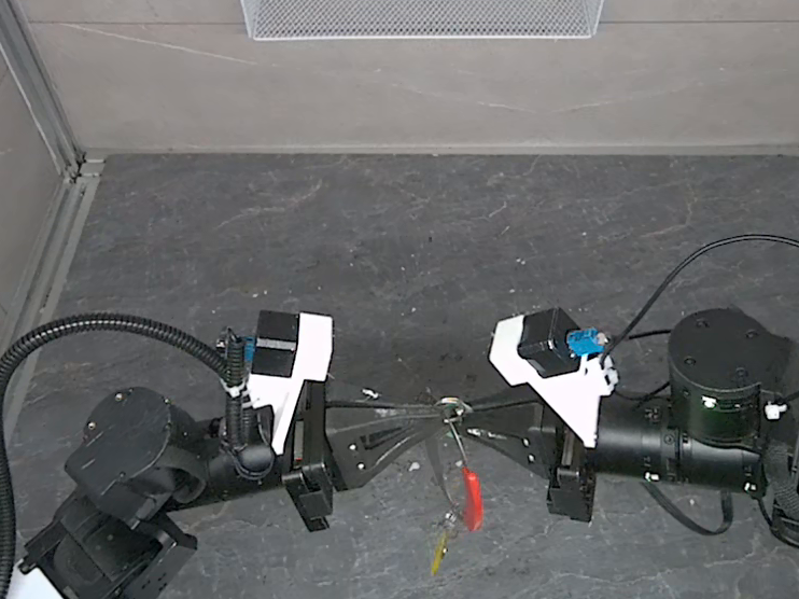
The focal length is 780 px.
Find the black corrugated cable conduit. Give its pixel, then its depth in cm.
(88, 322), 42.8 cm
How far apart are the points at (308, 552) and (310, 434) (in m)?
0.412
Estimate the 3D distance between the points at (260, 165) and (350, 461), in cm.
76.4
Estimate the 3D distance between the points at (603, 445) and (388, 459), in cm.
14.7
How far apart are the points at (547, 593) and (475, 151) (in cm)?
65.2
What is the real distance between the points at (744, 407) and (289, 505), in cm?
60.2
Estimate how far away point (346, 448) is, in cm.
51.7
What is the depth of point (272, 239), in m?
1.125
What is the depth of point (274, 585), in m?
0.831
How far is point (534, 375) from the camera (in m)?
0.471
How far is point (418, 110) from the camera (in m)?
1.203
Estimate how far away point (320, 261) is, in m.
1.103
